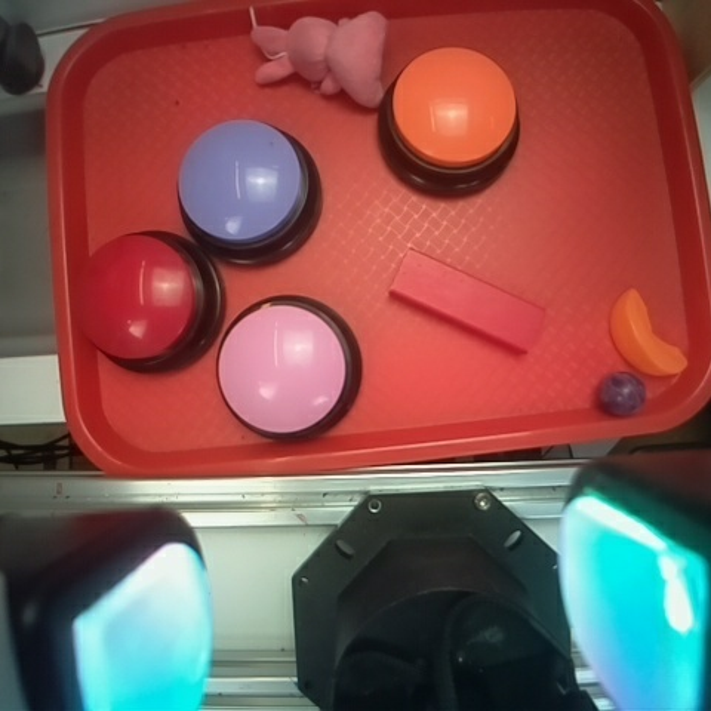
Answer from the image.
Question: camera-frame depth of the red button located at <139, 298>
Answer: The depth is 27.7 centimetres.

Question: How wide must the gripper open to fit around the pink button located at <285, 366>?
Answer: roughly 8.2 centimetres

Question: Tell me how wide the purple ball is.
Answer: Maybe 2.8 centimetres.

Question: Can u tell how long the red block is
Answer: About 9.1 centimetres.

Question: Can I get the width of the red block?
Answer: Approximately 2.9 centimetres.

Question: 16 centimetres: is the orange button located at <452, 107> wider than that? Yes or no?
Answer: No.

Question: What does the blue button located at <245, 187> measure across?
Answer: Somewhere near 7.4 centimetres.

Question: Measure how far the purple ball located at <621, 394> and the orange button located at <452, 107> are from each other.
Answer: About 19.5 centimetres, straight-line.

